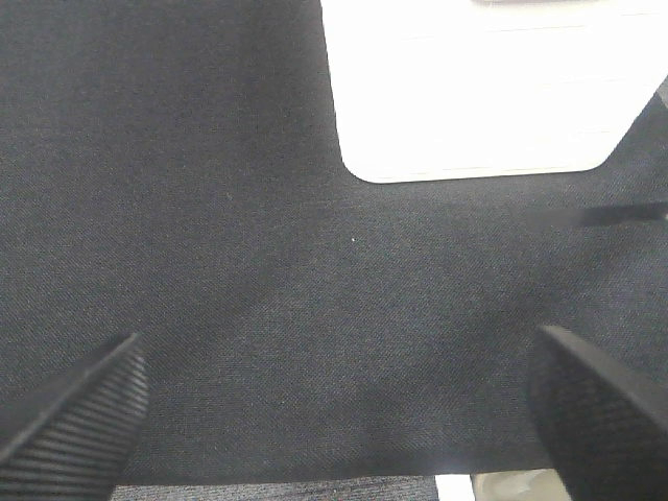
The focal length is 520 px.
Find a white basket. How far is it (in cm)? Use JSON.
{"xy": [480, 93], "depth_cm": 34.1}
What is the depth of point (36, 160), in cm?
44.8
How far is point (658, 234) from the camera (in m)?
0.40
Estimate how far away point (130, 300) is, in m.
0.38
